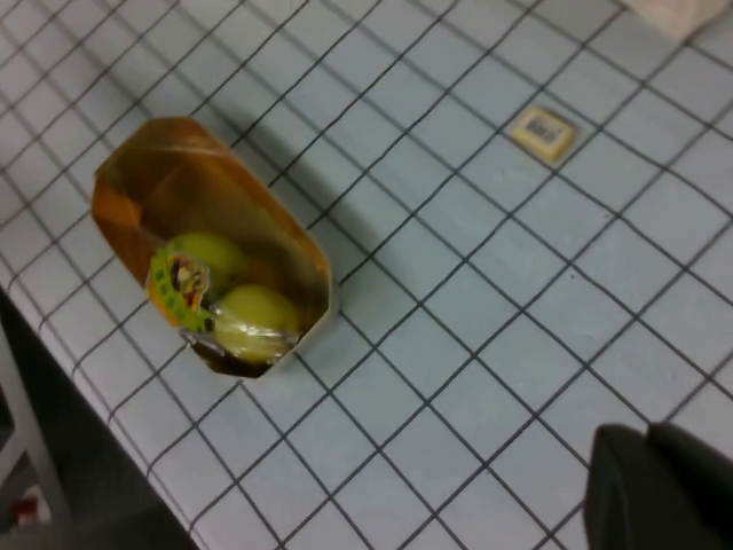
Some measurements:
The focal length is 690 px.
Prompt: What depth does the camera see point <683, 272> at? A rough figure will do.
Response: about 41 cm

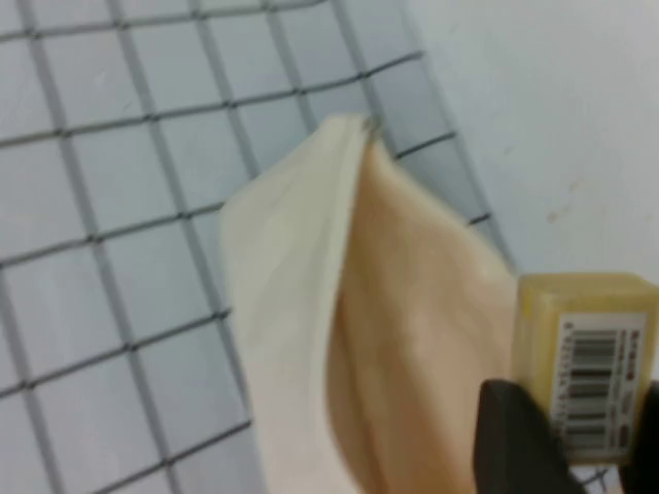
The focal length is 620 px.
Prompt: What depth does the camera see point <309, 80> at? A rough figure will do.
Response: about 37 cm

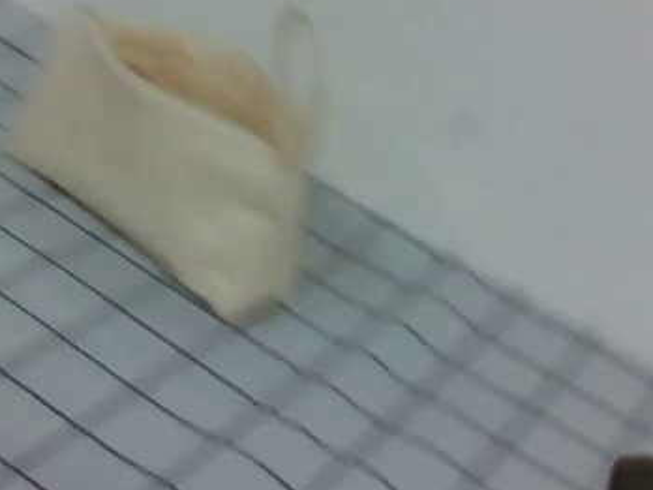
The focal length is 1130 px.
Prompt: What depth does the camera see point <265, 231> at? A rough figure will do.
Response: about 57 cm

